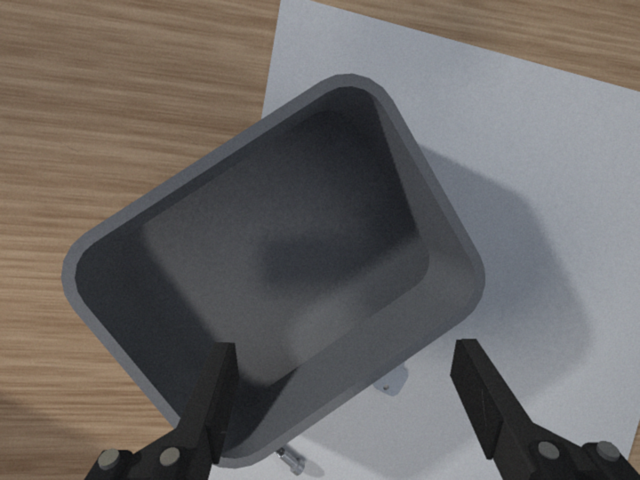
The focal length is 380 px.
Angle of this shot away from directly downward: 11 degrees
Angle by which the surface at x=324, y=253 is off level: 0 degrees
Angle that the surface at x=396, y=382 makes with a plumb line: 90 degrees
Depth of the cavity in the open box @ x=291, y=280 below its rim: 2.1 in
